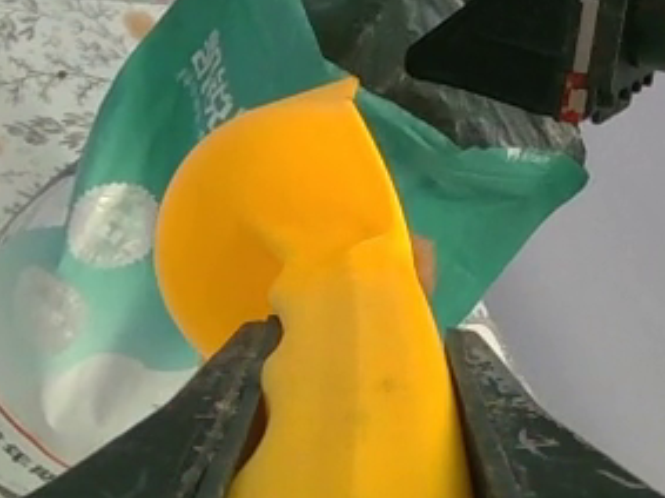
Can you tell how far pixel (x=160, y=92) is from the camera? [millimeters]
Around 417 mm.

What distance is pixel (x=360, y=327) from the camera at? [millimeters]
I'd say 130 mm.

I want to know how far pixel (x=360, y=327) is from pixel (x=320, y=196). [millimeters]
approx 53 mm

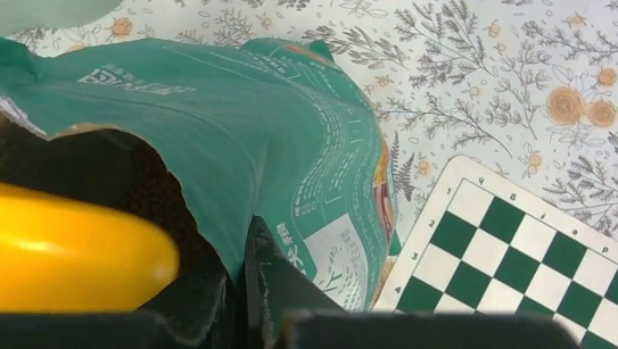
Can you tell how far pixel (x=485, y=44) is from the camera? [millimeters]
Around 532 mm.

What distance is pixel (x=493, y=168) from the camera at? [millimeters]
I'd say 529 mm.

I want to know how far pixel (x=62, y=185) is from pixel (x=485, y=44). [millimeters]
approx 477 mm

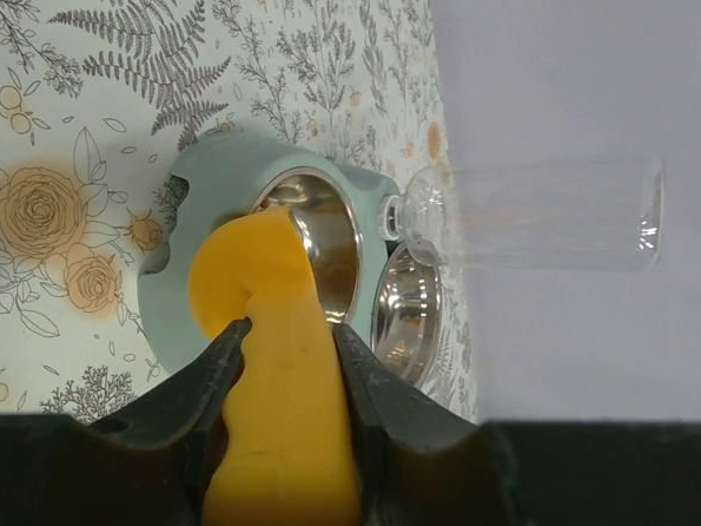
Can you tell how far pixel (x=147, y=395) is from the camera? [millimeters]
Around 86 mm.

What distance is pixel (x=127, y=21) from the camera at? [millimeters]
I'd say 239 mm.

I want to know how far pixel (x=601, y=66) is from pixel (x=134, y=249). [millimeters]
approx 487 mm

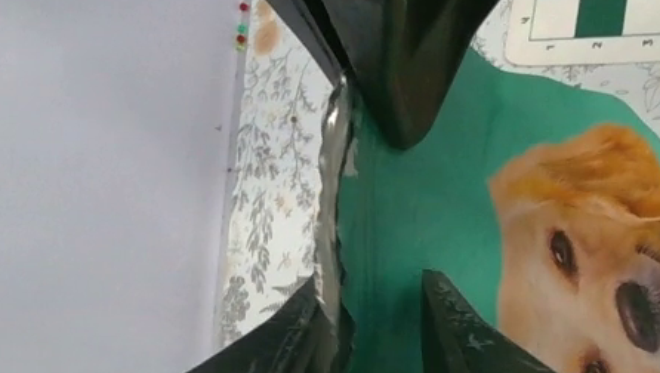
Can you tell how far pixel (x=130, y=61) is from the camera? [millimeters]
Around 662 mm.

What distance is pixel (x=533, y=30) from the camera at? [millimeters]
I'd say 507 mm.

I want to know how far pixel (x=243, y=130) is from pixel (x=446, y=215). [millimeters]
approx 574 mm

